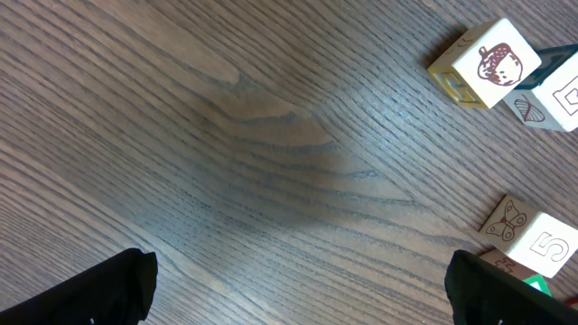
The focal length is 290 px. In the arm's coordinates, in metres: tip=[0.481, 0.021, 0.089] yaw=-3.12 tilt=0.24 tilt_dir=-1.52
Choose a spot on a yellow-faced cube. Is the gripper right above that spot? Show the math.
Yellow-faced cube: pixel (490, 59)
Spot straight below the gripper: (289, 184)
Offset right in the image ≈ 0.095 m
Offset up in the image ≈ 0.074 m
Image right, in the arm's axes = (cos(yaw), sin(yaw)) = (cos(-3.12), sin(-3.12)) = (-1.000, -0.022)
Image up, in the arm's axes = (-sin(yaw), cos(yaw)) = (0.022, -1.000)
Move = offset right × image right + offset up × image up = 0.095 × (-1.000, -0.022) + 0.074 × (0.022, -1.000) = (-0.093, -0.076) m
Target = tip + move = (0.481, 0.021) + (-0.093, -0.076) = (0.388, -0.055) m
Length of the move = √((-0.093)² + (-0.076)²) = 0.120 m
Lined up (within 0.02 m)? 0.120 ≥ 0.02, so no
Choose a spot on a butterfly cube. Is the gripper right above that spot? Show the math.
Butterfly cube: pixel (535, 238)
Spot straight below the gripper: (289, 184)
Offset right in the image ≈ 0.135 m
Offset up in the image ≈ -0.019 m
Image right, in the arm's axes = (cos(yaw), sin(yaw)) = (cos(-3.12), sin(-3.12)) = (-1.000, -0.022)
Image up, in the arm's axes = (-sin(yaw), cos(yaw)) = (0.022, -1.000)
Move = offset right × image right + offset up × image up = 0.135 × (-1.000, -0.022) + (-0.019) × (0.022, -1.000) = (-0.135, 0.016) m
Target = tip + move = (0.481, 0.021) + (-0.135, 0.016) = (0.346, 0.037) m
Length of the move = √((-0.135)² + 0.016²) = 0.136 m
Lined up (within 0.02 m)? 0.136 ≥ 0.02, so no
